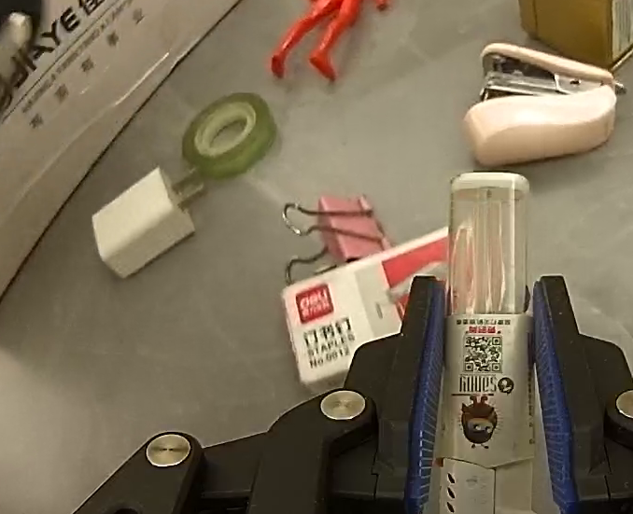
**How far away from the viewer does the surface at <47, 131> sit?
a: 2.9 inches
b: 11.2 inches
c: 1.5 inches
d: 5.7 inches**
b

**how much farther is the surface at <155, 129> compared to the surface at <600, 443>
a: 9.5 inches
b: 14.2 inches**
a

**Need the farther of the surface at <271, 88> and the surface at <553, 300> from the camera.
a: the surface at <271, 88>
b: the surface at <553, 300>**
a

